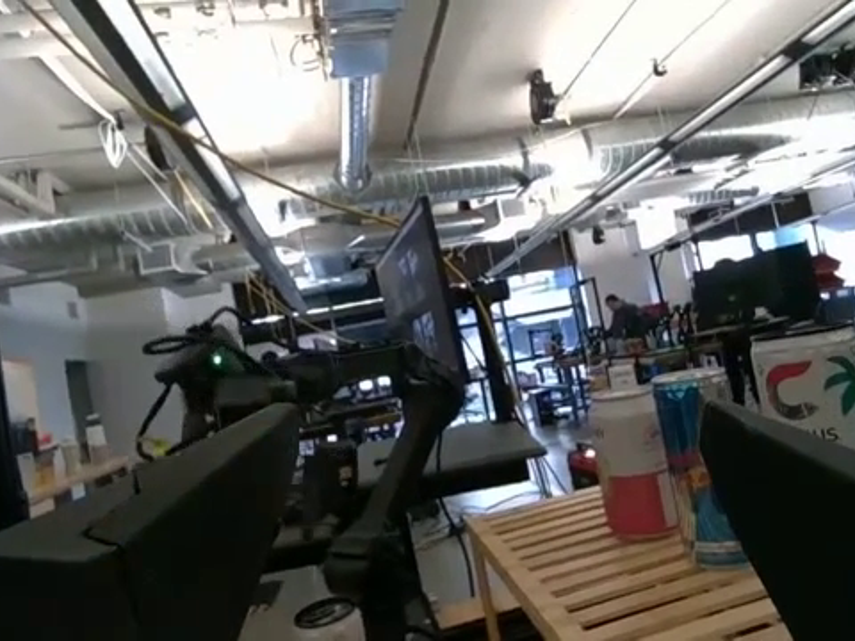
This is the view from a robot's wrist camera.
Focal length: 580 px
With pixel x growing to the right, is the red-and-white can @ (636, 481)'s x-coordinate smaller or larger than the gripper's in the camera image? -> Larger
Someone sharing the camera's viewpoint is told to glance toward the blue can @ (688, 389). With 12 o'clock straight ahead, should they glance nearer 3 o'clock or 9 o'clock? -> 3 o'clock
